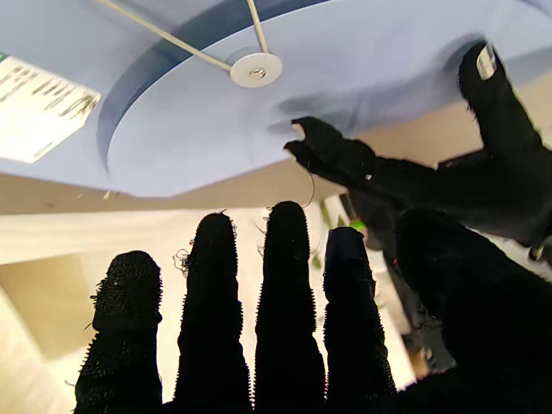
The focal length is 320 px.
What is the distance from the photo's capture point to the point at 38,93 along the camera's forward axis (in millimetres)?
147

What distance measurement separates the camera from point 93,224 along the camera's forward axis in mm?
430

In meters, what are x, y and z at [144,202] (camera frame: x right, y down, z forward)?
(-0.187, -0.006, 0.447)

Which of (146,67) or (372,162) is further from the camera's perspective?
(372,162)

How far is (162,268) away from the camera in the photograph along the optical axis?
486mm

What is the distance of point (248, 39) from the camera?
141 millimetres

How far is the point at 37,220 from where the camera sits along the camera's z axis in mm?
378

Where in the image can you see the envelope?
(189, 132)

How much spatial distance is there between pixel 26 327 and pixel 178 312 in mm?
187

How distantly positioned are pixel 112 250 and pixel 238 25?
392 mm

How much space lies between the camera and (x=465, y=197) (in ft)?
0.601

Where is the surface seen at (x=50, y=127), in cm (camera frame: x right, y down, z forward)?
(-12.5, -4.4, 17.2)

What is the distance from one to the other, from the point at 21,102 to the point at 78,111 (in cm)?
2.5

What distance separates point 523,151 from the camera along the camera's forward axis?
6.72 inches

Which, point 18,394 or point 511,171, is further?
point 18,394

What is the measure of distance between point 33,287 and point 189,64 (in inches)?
14.02

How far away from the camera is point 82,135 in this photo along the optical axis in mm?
189

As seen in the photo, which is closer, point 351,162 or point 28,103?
point 28,103
